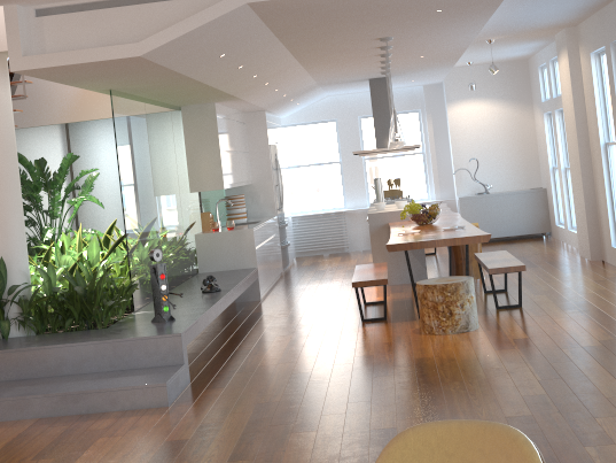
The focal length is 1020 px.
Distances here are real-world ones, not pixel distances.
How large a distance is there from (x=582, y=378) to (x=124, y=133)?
14.9 ft

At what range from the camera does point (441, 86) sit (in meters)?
16.1

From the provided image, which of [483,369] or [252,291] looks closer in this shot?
[483,369]

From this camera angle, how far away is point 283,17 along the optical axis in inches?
287

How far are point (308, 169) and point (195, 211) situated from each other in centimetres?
505

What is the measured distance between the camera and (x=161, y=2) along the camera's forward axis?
666 centimetres

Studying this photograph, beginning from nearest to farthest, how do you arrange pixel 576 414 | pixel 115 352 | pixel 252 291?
pixel 576 414 → pixel 115 352 → pixel 252 291

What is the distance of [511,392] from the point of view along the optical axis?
602 centimetres

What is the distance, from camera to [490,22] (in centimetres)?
1039

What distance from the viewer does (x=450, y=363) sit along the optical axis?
7007 mm

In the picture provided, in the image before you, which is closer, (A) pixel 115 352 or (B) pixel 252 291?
(A) pixel 115 352

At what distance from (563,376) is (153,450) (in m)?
2.51

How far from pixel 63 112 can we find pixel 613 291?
663 centimetres

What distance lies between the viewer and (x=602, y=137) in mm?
11130

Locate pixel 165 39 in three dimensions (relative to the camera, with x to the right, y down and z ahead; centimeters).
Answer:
(-93, -125, 654)

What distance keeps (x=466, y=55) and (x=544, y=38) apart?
1410 millimetres

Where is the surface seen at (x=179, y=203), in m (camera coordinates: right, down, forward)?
(-1.38, -0.30, 10.90)

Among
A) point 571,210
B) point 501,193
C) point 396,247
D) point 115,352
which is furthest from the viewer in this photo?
point 501,193

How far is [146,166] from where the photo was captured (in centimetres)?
954

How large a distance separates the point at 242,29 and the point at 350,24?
44.6 inches

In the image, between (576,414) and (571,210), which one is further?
(571,210)

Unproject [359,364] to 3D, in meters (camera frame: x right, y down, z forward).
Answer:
(0.36, 0.94, 7.30)

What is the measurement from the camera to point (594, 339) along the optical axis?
7.30 m
